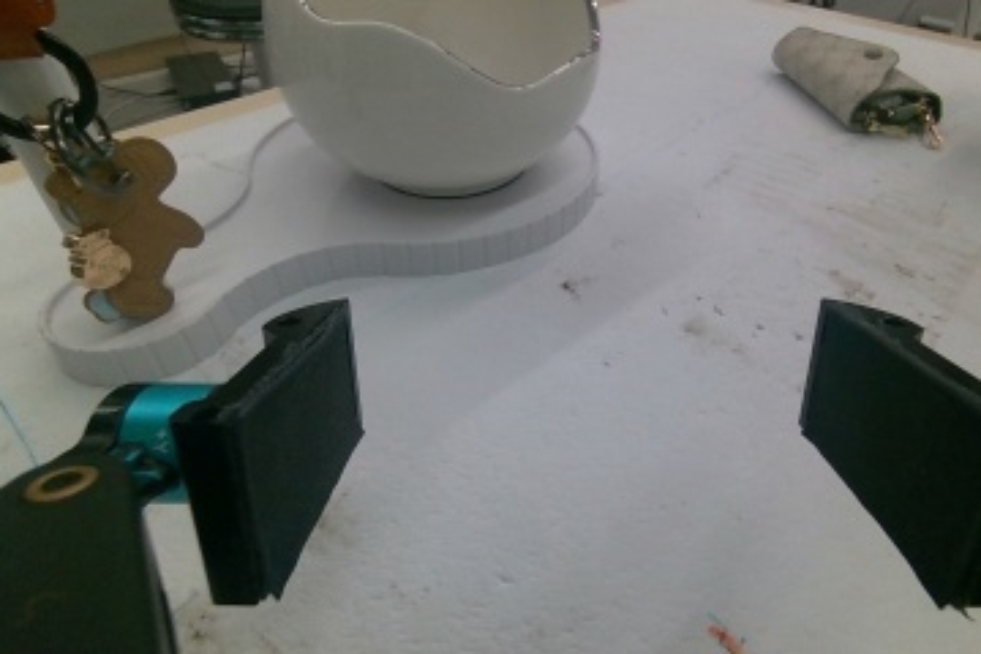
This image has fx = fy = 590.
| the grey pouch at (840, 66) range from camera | 36.4 centimeters |
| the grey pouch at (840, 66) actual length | 10.5 centimeters |
